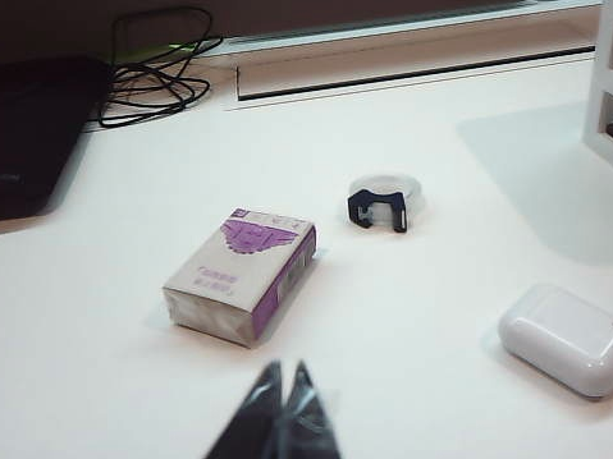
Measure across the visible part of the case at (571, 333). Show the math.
Actual size ≈ 3.9 cm
Endpoints: (547, 375), (590, 304)
Apparent size = √((590 − 547)² + (375 − 304)²) = 83 px
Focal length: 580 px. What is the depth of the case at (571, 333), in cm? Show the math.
Depth = focal length × actual size / apparent size = 580 × 3.9 / 83 = 27.3 cm
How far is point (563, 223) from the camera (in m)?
0.359
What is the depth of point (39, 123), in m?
0.489
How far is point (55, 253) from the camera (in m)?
0.375
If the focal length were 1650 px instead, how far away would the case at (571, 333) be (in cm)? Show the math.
Depth = focal length × actual size / apparent size = 1650 × 3.9 / 83 = 77.5 cm
